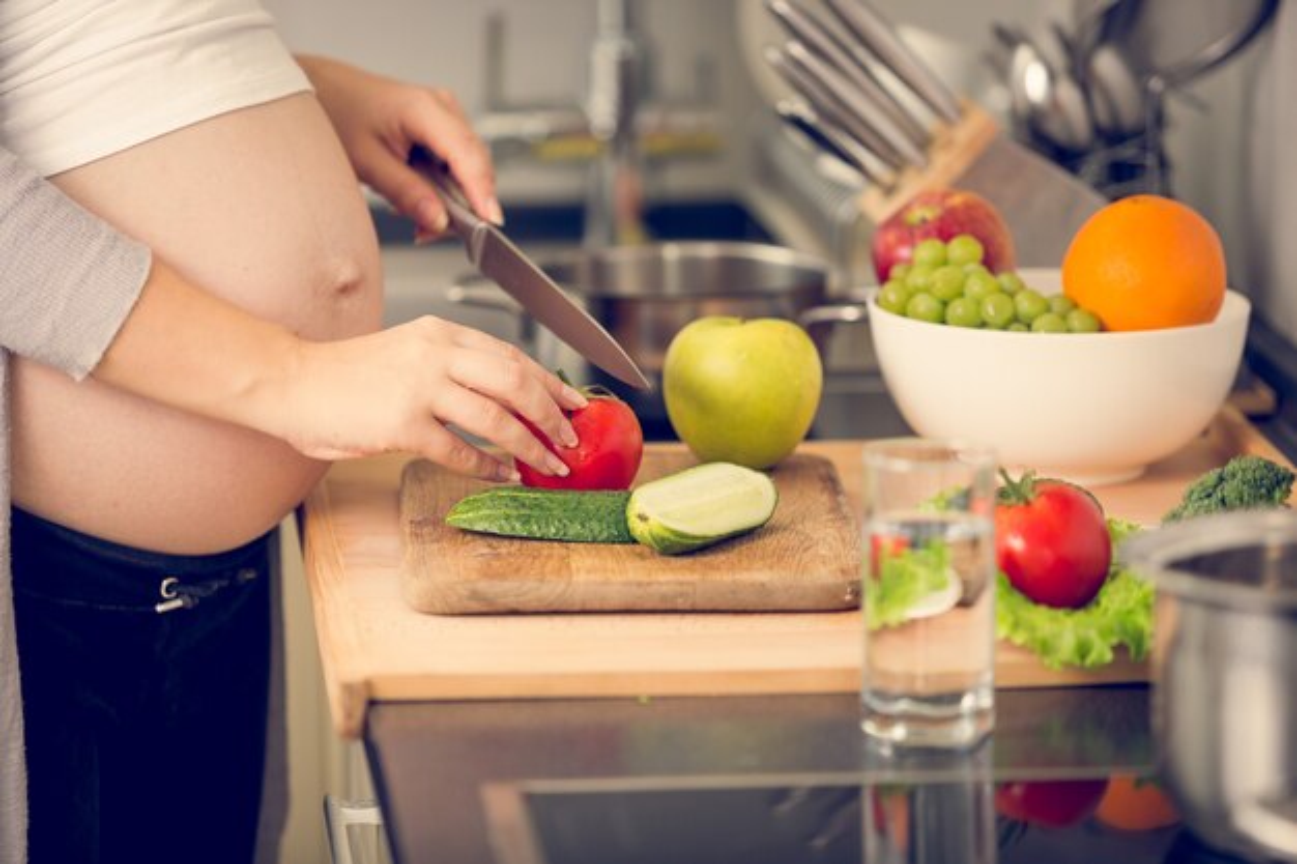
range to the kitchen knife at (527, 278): 1.81 meters
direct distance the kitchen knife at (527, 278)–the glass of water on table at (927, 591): 0.46 meters
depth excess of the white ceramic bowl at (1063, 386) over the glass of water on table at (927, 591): 0.35 meters
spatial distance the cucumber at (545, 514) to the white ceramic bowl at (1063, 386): 0.31 meters
